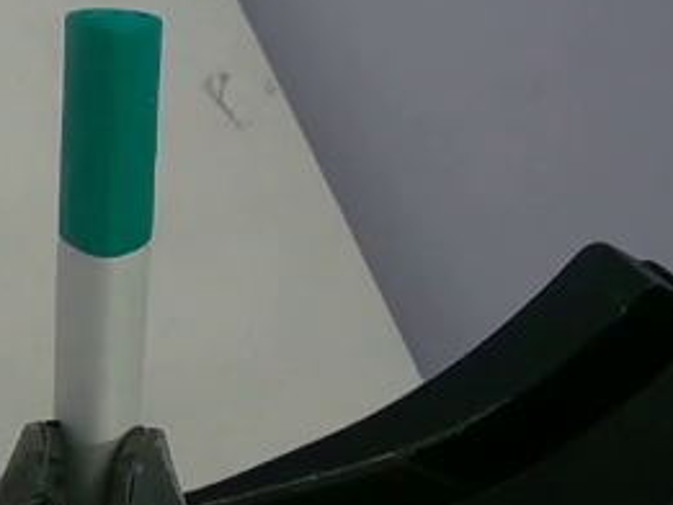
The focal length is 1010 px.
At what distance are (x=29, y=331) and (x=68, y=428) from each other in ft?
1.068

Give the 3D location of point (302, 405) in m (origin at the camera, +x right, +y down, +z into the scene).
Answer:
(-0.021, 0.092, 0.602)

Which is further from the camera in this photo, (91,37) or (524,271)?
(524,271)

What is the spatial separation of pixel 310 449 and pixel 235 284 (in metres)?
0.437

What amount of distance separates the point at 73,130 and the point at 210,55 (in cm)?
59.1

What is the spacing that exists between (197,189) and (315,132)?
8.81 inches

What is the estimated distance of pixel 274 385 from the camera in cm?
58.8

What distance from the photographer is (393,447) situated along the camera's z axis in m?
0.161

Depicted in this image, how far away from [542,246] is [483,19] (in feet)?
0.552

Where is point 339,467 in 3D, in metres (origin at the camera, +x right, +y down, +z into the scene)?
(0.000, 0.034, 0.160)

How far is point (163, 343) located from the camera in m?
0.520

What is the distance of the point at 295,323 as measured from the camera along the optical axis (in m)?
0.635

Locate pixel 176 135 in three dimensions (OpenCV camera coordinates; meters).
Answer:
(-0.100, -0.073, 0.620)

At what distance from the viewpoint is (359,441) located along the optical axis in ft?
0.542

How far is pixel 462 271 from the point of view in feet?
2.540

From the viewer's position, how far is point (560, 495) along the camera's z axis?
0.470ft

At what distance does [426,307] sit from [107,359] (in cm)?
66.4

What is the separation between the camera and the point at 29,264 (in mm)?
463

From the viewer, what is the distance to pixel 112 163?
0.126 metres
